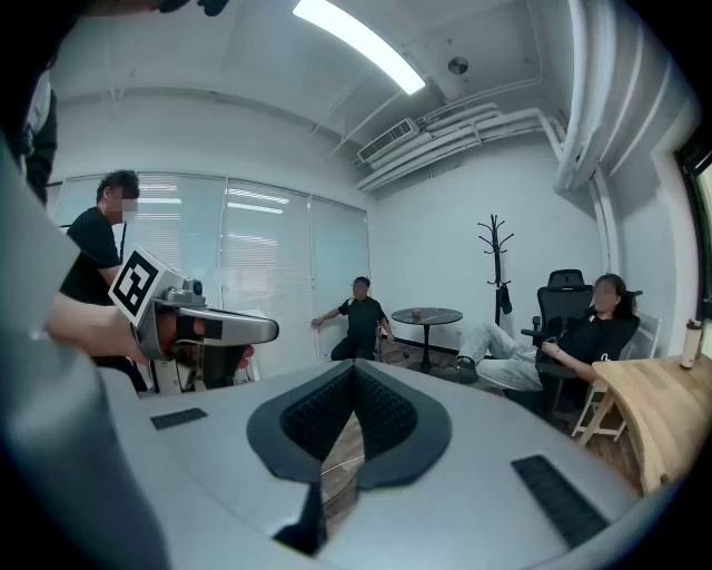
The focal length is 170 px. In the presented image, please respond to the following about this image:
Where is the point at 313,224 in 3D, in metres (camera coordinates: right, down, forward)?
(-0.601, -0.757, 2.136)

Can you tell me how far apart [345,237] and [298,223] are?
0.777m

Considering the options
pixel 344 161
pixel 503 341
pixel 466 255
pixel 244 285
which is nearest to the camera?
pixel 503 341

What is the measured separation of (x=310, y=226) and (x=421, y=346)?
8.025 ft

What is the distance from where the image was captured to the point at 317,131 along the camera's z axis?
6.788 ft

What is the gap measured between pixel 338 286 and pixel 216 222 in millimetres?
1716

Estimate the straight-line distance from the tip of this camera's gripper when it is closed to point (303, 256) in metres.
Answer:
2.083

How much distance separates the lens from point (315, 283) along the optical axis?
7.065 feet

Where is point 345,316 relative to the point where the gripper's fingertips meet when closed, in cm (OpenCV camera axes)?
(-18.7, 48.6, 239.4)

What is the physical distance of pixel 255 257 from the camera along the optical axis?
163.0 cm

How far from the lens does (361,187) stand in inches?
104.18

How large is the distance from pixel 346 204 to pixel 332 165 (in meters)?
0.671

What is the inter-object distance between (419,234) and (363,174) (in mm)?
1558

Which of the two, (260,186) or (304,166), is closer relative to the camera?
(260,186)

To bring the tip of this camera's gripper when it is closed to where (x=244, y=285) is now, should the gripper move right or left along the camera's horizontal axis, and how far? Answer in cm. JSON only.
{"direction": "left", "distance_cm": 117.4}

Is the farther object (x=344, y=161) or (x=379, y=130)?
(x=344, y=161)

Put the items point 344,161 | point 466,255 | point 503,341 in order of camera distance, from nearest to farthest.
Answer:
point 503,341 → point 466,255 → point 344,161

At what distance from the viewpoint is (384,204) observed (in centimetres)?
289.4

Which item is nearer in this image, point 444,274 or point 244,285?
point 244,285

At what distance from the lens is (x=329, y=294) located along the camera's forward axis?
91.07 inches

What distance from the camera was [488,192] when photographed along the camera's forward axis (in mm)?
1657

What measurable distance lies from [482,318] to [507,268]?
688 millimetres

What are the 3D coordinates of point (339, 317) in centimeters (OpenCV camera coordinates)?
(-27.1, 54.1, 242.5)

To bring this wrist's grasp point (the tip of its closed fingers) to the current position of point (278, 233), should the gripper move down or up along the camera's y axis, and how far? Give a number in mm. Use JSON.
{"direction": "up", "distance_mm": 611}

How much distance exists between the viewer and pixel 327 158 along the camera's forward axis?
7.382ft

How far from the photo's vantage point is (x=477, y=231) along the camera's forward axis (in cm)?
181.2

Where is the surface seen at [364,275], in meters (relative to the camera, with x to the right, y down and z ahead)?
(0.102, -0.094, 2.820)
